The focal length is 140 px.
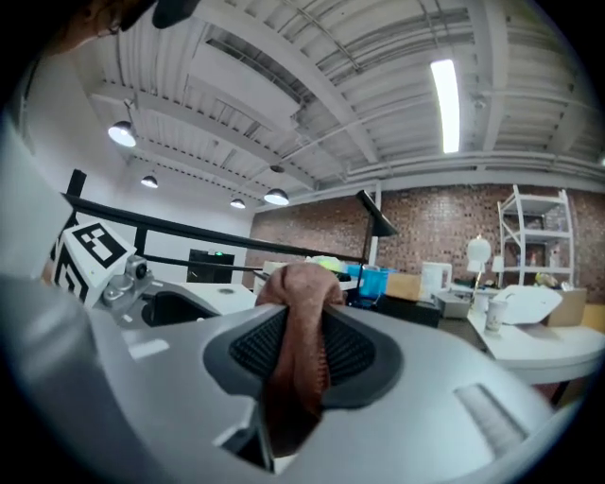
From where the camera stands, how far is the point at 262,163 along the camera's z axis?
3373 millimetres

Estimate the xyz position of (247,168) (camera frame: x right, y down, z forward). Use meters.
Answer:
(-1.662, -1.924, 3.742)

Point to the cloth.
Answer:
(297, 364)

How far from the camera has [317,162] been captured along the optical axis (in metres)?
3.017

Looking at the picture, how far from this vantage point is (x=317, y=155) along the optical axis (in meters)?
2.573

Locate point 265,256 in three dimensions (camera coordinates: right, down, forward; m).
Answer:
(-1.418, 0.775, 4.976)

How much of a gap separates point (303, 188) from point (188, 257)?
15.440 feet

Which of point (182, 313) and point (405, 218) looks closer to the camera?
point (182, 313)

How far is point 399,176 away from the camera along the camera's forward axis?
7.740ft

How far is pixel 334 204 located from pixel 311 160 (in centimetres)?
117.7

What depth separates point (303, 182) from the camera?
354.2 centimetres

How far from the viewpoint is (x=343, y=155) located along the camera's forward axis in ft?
8.481

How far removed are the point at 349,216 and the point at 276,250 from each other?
228.1 centimetres

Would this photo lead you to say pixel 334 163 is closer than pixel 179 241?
Yes

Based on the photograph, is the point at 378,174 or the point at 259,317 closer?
the point at 259,317

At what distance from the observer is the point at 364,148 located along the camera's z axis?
2.021 m

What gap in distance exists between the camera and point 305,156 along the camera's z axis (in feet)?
9.474

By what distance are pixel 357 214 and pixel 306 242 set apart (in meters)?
1.525
